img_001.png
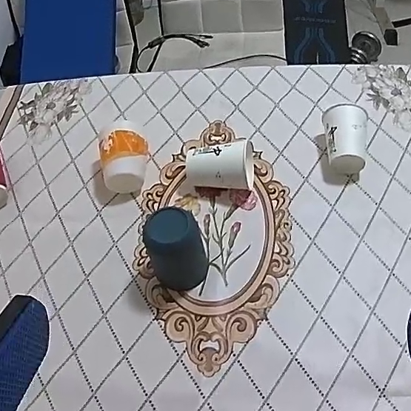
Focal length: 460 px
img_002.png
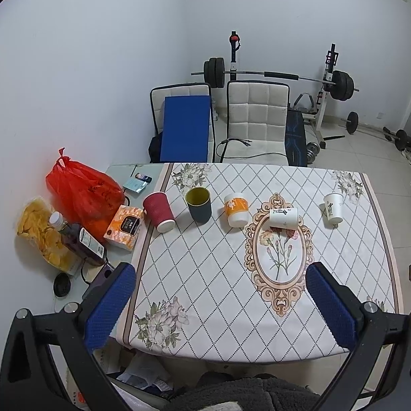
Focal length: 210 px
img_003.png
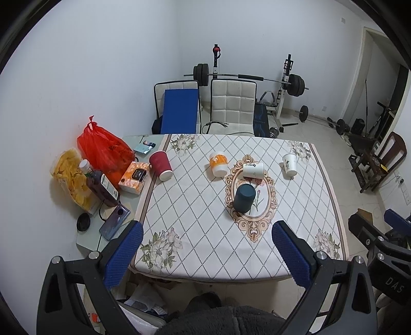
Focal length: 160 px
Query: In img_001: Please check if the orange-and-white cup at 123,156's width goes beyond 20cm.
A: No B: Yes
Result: A
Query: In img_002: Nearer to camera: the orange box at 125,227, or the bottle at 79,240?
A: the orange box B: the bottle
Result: B
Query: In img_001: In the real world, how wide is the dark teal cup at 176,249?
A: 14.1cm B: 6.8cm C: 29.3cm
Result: B
